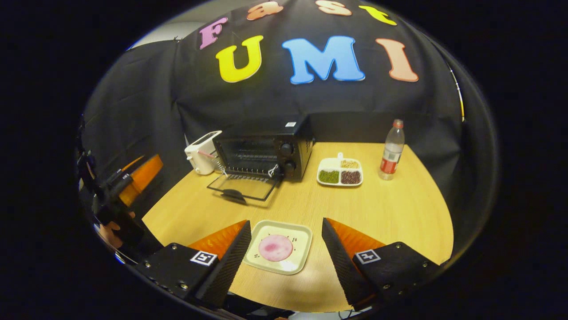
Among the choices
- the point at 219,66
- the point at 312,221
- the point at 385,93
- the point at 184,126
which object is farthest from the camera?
the point at 184,126

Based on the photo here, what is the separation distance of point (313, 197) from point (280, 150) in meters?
0.18

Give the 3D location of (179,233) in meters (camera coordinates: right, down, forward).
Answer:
(-0.349, 0.261, 0.313)

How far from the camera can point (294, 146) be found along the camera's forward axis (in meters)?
0.40

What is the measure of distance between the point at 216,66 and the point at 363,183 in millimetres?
953

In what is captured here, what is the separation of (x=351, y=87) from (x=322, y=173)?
16.52 inches

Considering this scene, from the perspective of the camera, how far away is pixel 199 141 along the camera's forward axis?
1.932ft

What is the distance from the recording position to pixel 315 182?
46.5 centimetres

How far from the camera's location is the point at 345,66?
41.5cm

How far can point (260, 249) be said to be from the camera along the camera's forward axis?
261 mm

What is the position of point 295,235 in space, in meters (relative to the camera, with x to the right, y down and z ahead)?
(0.022, 0.193, 0.295)

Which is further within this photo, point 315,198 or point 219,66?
point 219,66

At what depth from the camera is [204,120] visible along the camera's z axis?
78.4 centimetres

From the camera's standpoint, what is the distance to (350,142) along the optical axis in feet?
2.14

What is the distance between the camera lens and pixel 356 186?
1.322 ft

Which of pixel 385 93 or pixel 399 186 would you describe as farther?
pixel 385 93

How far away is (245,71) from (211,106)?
1.063 ft

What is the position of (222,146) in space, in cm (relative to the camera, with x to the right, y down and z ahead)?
(-24.9, -7.1, 51.3)

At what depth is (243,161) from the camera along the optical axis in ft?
1.95

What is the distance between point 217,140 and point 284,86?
38.7 cm

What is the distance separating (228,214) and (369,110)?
698 millimetres

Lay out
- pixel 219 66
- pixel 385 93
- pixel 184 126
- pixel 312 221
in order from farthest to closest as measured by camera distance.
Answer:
pixel 184 126
pixel 219 66
pixel 385 93
pixel 312 221
